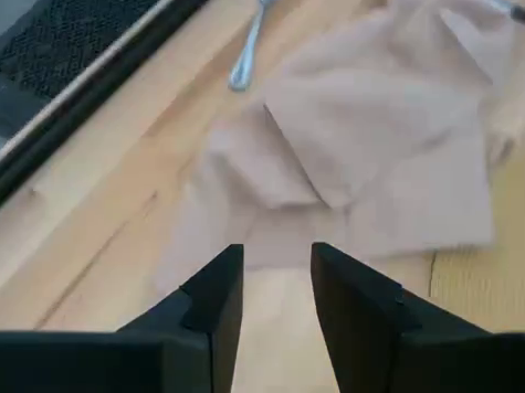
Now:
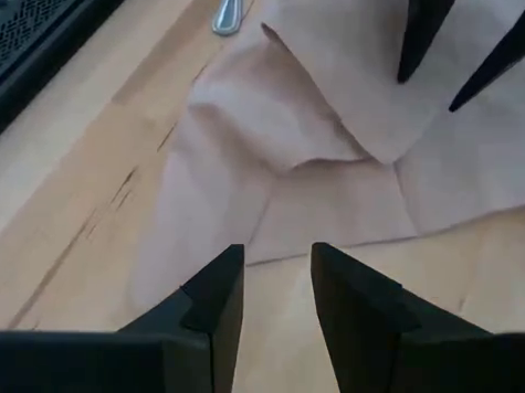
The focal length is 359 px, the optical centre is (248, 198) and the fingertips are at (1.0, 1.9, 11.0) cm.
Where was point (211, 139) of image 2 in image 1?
[217, 177]
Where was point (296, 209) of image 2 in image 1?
[271, 236]
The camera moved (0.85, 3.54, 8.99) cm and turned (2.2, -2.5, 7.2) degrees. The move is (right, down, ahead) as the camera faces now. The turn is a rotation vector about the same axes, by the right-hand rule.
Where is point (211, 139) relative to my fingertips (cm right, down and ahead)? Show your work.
Same point in image 1: (217, 177)
Lens distortion: small
Without the rotation = (217, 177) rotated by (-2.2, 2.5, -7.2) degrees = (231, 194)
Parallax in y = 194 - 139 = 55 px
Pixels from centre = 194 - 198 = -4 px
Depth = (focal length * move down - pixels from centre * move ahead) / parallax = (359 * 3.54 - (-4) * 8.99) / 55 = (1270.86 - (-35.96)) / 55 = 1306.82 / 55 = 23.8 cm
Right of the camera = (x - centre x) * depth / focal length = (211 - 248) * 23.8 / 359 = -2.5 cm
Down from the camera = (y - centre y) * depth / focal length = (139 - 198) * 23.8 / 359 = -3.9 cm
Offset = (right, down, depth) - fingertips = (-2.5, -3.9, 23.8) - (1.0, 1.9, 11.0) = (-3.5, -5.8, 12.8) cm
Would closing now pinch that exact spot? no
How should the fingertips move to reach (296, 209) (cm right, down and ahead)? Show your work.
Same point in image 1: (271, 236)
Lens distortion: small
Without the rotation = (271, 236) rotated by (-2.2, 2.5, -7.2) degrees = (292, 246)
Parallax in y = 246 - 209 = 37 px
Pixels from centre = 246 - 198 = 48 px
Depth = (focal length * move down - pixels from centre * move ahead) / parallax = (359 * 3.54 - 48 * 8.99) / 37 = (1270.86 - 431.52) / 37 = 839.34 / 37 = 22.7 cm
Right of the camera = (x - centre x) * depth / focal length = (296 - 248) * 22.7 / 359 = 3.0 cm
Down from the camera = (y - centre y) * depth / focal length = (209 - 198) * 22.7 / 359 = 0.7 cm
Offset = (right, down, depth) - fingertips = (3.0, 0.7, 22.7) - (1.0, 1.9, 11.0) = (2.0, -1.2, 11.7) cm
Would closing now pinch that exact spot? no
